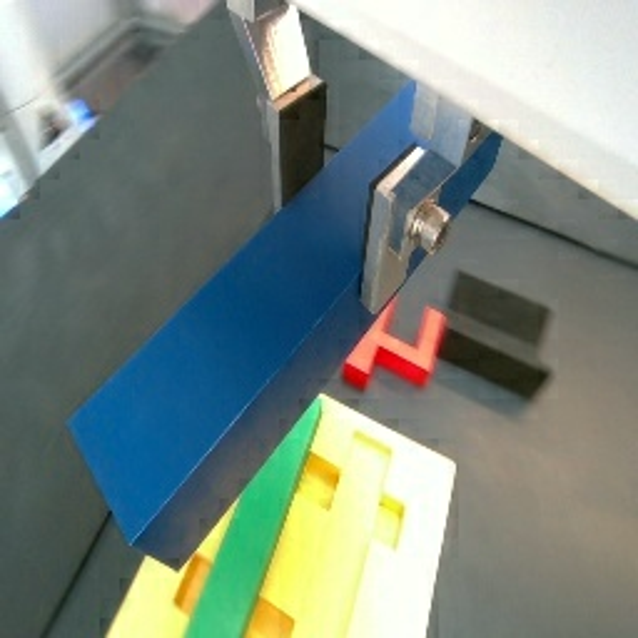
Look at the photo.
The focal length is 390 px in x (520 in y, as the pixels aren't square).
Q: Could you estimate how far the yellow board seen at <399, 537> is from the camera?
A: 33.8 cm.
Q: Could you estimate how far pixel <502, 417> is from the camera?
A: 44.7 cm.
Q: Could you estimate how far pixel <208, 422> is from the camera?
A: 12.6 cm.
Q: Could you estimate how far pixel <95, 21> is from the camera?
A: 83.5 cm.
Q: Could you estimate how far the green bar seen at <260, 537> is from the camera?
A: 31.1 cm.
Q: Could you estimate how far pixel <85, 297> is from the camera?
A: 39.1 cm.
